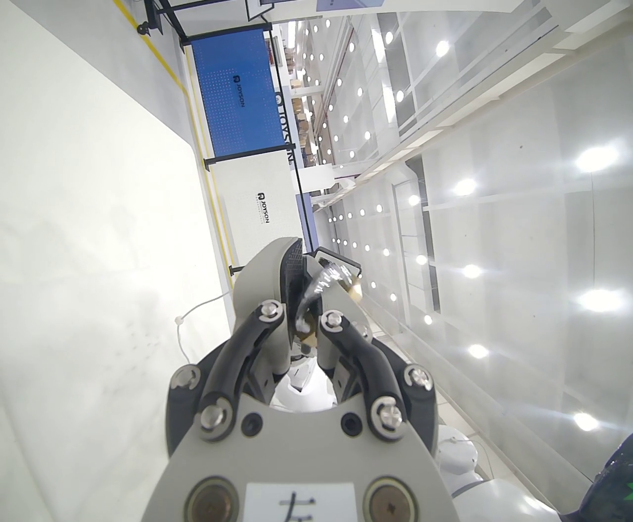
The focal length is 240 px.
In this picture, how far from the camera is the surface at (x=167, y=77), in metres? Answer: The camera sees the surface at (x=167, y=77) at a depth of 2.099 m.
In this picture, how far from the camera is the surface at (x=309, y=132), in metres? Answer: The camera sees the surface at (x=309, y=132) at a depth of 8.379 m.
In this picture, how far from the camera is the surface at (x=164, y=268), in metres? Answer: The camera sees the surface at (x=164, y=268) at a depth of 0.408 m.
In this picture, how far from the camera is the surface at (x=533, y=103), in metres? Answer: The camera sees the surface at (x=533, y=103) at a depth of 3.399 m.
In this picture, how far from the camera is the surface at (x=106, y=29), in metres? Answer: The camera sees the surface at (x=106, y=29) at a depth of 1.240 m.
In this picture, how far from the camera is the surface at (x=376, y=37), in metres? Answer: The camera sees the surface at (x=376, y=37) at a depth of 5.854 m.
